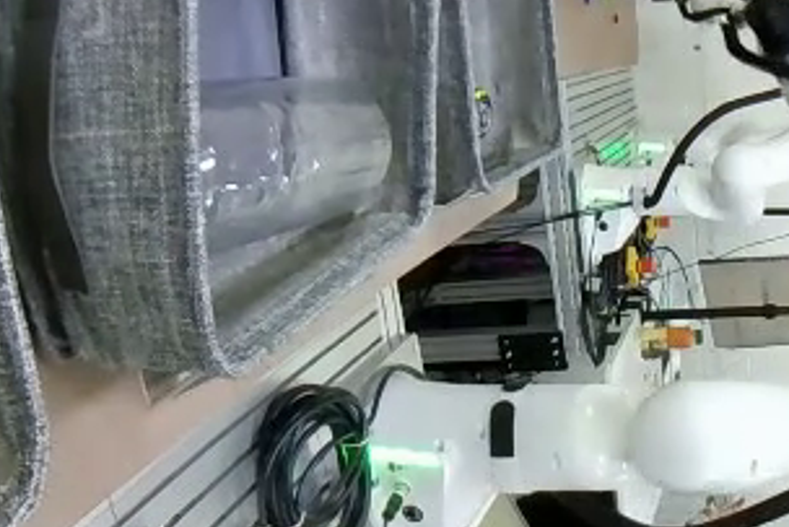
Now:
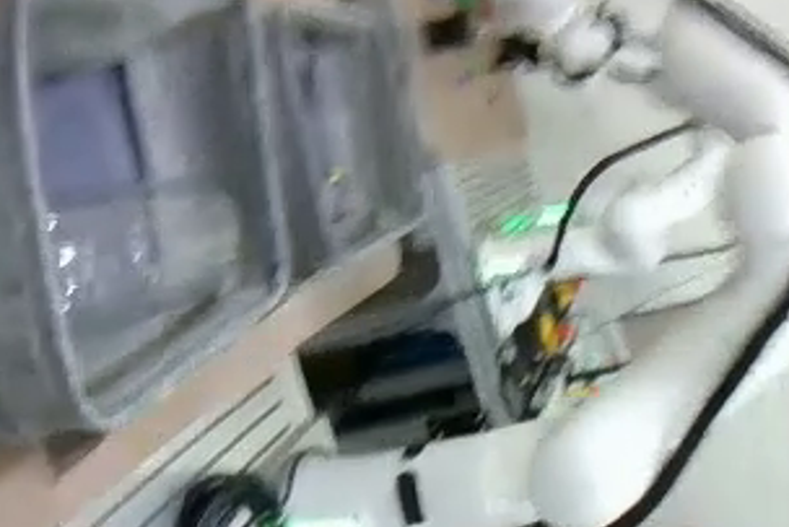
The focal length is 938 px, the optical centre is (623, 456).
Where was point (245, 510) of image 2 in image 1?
[327, 426]
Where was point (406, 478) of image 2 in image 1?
[500, 416]
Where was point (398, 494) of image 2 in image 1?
[489, 430]
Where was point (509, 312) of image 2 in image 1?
[601, 241]
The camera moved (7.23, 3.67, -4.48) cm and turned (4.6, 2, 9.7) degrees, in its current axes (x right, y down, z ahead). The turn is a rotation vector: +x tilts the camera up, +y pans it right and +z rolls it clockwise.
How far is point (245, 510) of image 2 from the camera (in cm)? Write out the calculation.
Same point in image 1: (327, 426)
Lens distortion: too large to triangulate
Estimated depth: about 86.6 cm
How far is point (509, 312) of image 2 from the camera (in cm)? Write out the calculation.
Same point in image 1: (601, 241)
Lens distortion: small
Without the rotation = (601, 241) rotated by (-4.6, -2, -9.7) degrees = (540, 328)
Parallax in x = 540 - 509 = 31 px
Pixels from centre = 540 - 623 = -83 px
Depth = (focal length * move right - pixels from centre * move ahead) / parallax = (938 * 7.23 - (-83) * (-4.48)) / 31 = (6781.74 - 371.84) / 31 = 6409.9 / 31 = 206.8 cm
